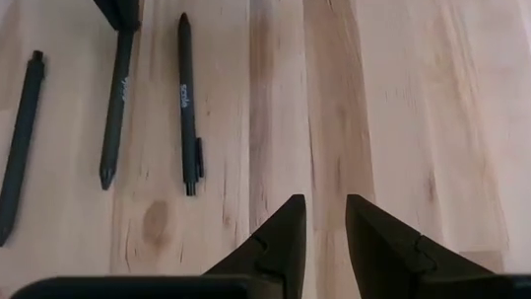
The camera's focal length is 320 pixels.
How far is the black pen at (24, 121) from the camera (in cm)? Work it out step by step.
Real size ≈ 15.0 cm
Edge pixels: (0, 245), (38, 51)
Size in pixels = √((38 − 0)² + (245 − 51)²) = 198 px
Distance = focal length × real size ÷ size in pixels = 320 × 15.0 ÷ 198 = 24.2 cm
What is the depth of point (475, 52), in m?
0.26
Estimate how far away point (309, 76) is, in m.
0.25
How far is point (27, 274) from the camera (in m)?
0.21
